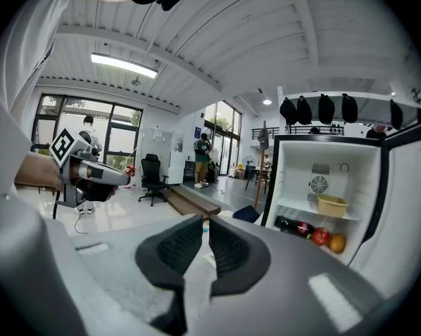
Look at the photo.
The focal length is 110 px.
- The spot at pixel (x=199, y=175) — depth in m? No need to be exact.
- roughly 3.2 metres
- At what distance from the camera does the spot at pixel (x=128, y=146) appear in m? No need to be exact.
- roughly 2.7 metres
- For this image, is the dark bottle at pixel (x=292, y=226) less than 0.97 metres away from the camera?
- yes
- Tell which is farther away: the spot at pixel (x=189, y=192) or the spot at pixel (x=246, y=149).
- the spot at pixel (x=246, y=149)
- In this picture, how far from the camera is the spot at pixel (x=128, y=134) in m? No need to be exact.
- roughly 2.6 metres
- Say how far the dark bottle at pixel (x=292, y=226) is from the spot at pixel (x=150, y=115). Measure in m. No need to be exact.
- roughly 3.8 metres
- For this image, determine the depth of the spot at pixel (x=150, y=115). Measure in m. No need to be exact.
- roughly 2.8 metres
